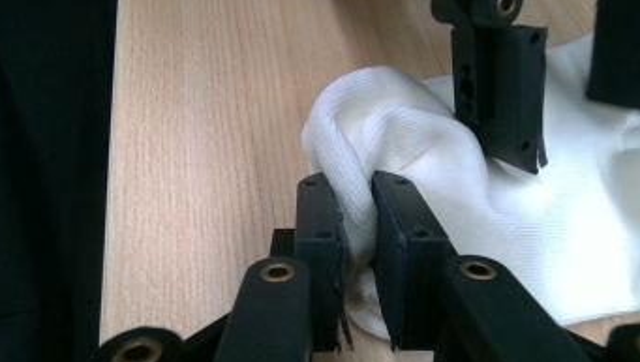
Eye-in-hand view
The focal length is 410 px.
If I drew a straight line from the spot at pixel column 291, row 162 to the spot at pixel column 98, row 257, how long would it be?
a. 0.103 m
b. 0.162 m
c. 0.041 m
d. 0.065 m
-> a
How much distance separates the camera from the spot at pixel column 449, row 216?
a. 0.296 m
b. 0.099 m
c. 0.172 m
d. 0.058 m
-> b
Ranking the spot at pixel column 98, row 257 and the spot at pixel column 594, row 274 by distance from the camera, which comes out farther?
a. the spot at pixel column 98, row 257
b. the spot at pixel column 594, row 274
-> a
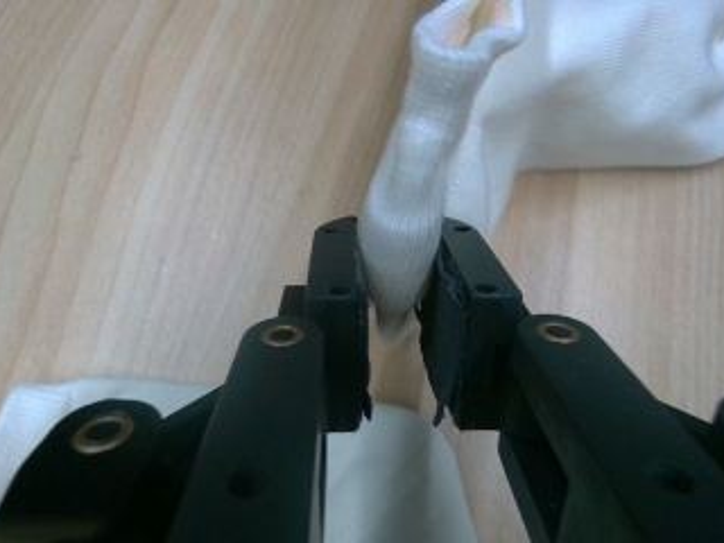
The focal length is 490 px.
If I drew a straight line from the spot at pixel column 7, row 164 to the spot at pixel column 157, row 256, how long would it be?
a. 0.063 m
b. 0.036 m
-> a
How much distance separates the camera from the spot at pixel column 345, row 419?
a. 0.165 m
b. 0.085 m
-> b
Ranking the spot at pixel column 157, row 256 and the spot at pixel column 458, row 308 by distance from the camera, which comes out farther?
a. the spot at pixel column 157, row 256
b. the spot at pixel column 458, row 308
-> a
